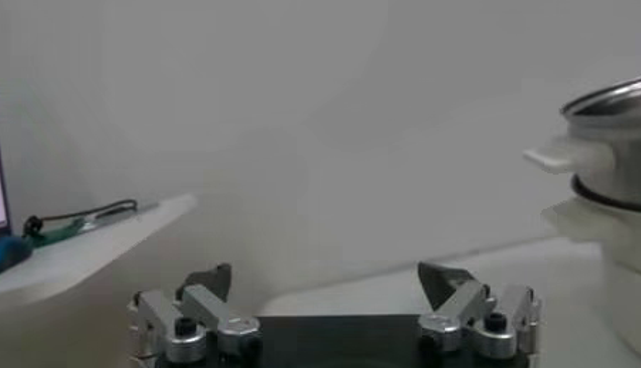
[request] The spot at pixel <479, 264> is how far from the camera?
[reply] approx. 70.0cm
[request] Do you think the spot at pixel <30, 277> or the spot at pixel <529, 138> is closer to the camera?
[reply] the spot at pixel <30, 277>
[request] How much is the distance from the spot at pixel <556, 128> to the spot at pixel <282, 17>?
[reply] approx. 44.4cm
[request] Next: the spot at pixel <64, 186> or the spot at pixel <556, 128>, which is closer to the camera?
[reply] the spot at pixel <556, 128>
[request] Depth estimate for the spot at pixel <282, 17>, please.
[reply] approx. 71.9cm
[request] How far does the spot at pixel <20, 263> lie from the point of view of this shot?
[reply] approx. 47.5cm
